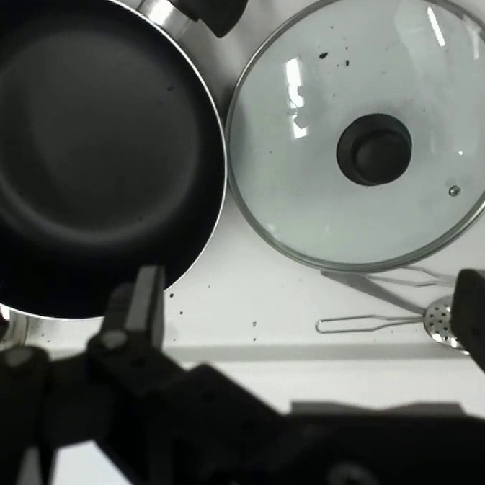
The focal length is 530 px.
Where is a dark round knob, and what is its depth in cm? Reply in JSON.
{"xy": [374, 145], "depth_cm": 42.5}
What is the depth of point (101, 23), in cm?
43.3
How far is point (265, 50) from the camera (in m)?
0.44
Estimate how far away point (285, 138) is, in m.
0.47
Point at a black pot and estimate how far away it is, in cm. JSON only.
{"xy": [57, 140], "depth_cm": 47.9}
